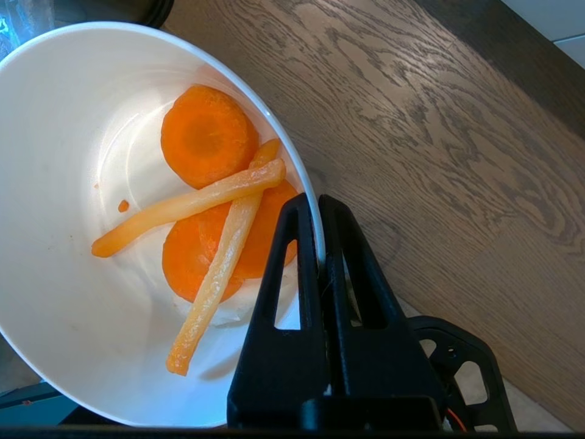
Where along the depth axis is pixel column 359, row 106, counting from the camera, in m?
approximately 0.721 metres
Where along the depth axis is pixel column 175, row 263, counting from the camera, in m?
approximately 0.154 metres
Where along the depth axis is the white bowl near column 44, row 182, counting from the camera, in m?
approximately 0.148 metres
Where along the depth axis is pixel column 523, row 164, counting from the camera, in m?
approximately 0.715 metres
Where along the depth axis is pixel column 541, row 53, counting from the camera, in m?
approximately 0.657 metres
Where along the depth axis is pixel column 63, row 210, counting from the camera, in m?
approximately 0.155 metres
